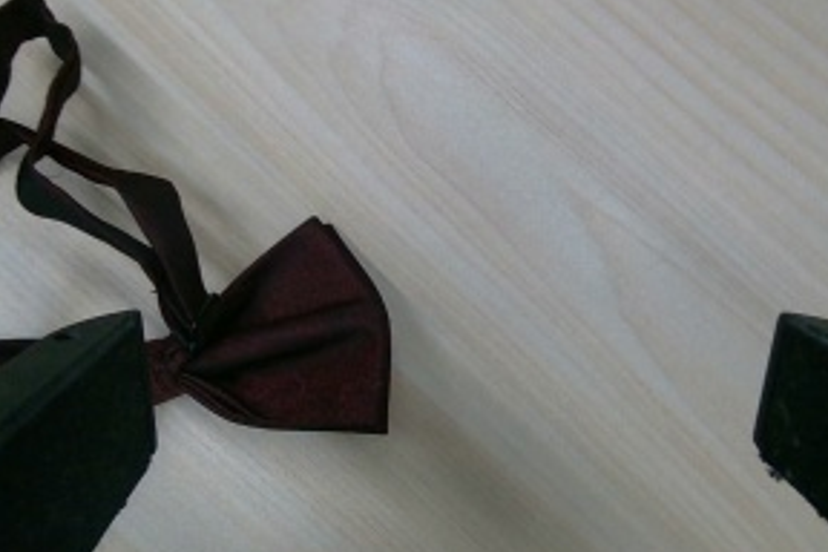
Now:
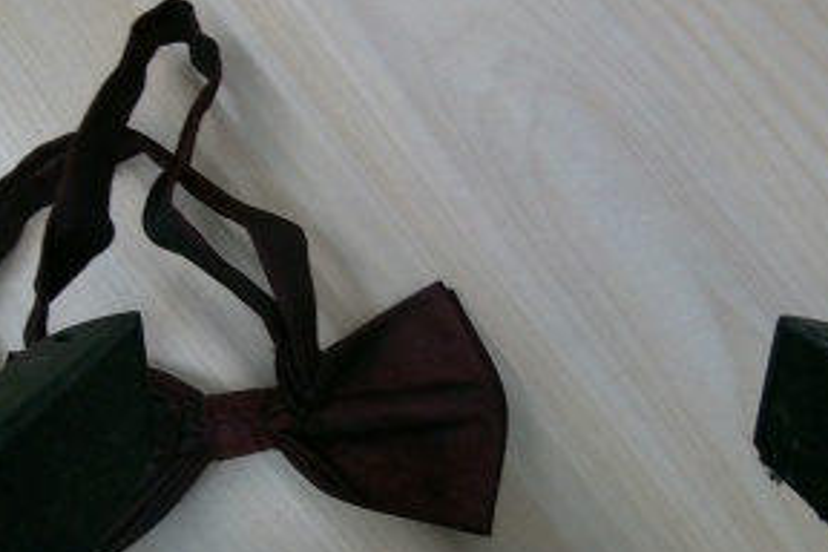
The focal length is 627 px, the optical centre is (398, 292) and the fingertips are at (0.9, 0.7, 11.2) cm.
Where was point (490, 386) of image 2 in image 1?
[370, 301]
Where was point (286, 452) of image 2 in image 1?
[191, 391]
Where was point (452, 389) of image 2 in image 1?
[335, 309]
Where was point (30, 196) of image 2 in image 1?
out of view
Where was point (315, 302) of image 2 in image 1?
[195, 248]
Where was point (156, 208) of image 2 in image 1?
[26, 178]
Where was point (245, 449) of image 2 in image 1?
[157, 397]
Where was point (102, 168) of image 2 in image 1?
out of view
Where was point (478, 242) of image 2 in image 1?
[349, 179]
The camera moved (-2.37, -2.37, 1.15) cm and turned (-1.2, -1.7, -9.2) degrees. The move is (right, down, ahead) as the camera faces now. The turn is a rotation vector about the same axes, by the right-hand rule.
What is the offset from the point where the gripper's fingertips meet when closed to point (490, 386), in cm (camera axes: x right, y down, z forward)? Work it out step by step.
In image 1: (370, 301)
Lens distortion: small
Without the rotation = (370, 301) rotated by (1.2, 1.7, 9.2) degrees = (389, 285)
Parallax in x = 389 - 490 = -101 px
Pixels from centre = 389 - 398 = -9 px
Depth = (focal length × move right - pixels from centre × move ahead) / parallax = (627 × (-2.37) - (-9) × 1.15) / (-101) = (-1485.99 - (-10.35)) / (-101) = -1475.64 / (-101) = 14.6 cm
Right of the camera = (x - centre x) × depth / focal length = (490 - 398) × 14.6 / 627 = 2.1 cm
Down from the camera = (y - centre y) × depth / focal length = (386 - 292) × 14.6 / 627 = 2.2 cm
From the fingertips = (right, down, depth) - fingertips = (2.1, 2.2, 14.6) - (0.9, 0.7, 11.2) = (1.2, 1.5, 3.4) cm
Between the fingers? no
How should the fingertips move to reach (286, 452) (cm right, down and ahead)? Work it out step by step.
In image 1: (191, 391)
Lens distortion: small
Without the rotation = (191, 391) rotated by (1.2, 1.7, 9.2) degrees = (200, 344)
Parallax in y = 344 - 452 = -108 px
Pixels from centre = 344 - 292 = 52 px
Depth = (focal length × move down - pixels from centre × move ahead) / parallax = (627 × (-2.37) - 52 × 1.15) / (-108) = (-1485.99 - 59.8) / (-108) = -1545.79 / (-108) = 14.3 cm
Right of the camera = (x - centre x) × depth / focal length = (286 - 398) × 14.3 / 627 = -2.6 cm
Down from the camera = (y - centre y) × depth / focal length = (452 - 292) × 14.3 / 627 = 3.6 cm
From the fingertips = (right, down, depth) - fingertips = (-2.6, 3.6, 14.3) - (0.9, 0.7, 11.2) = (-3.5, 2.9, 3.1) cm
Between the fingers? no
